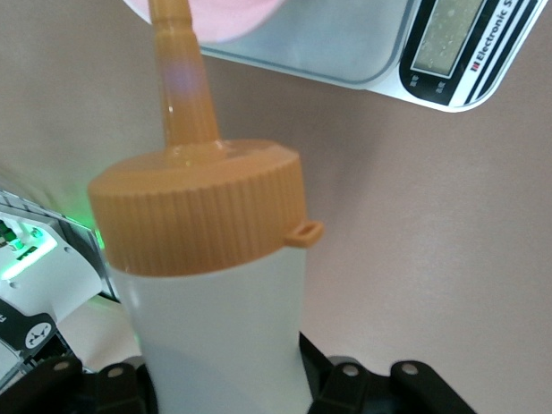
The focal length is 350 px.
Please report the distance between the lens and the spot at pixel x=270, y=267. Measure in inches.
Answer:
4.4 in
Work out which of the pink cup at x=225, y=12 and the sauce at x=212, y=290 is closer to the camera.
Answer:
the sauce
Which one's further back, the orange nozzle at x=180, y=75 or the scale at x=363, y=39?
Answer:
the orange nozzle
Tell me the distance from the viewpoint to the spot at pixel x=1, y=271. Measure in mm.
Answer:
469 mm
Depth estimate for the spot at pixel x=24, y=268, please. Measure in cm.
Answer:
47.2 cm
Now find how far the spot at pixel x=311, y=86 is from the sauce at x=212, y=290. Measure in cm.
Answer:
18.1 cm
